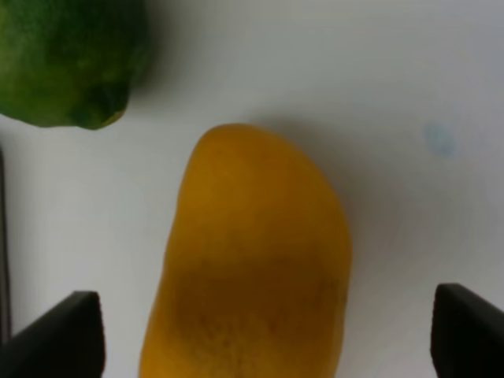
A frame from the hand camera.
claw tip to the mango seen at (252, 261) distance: 18 millimeters
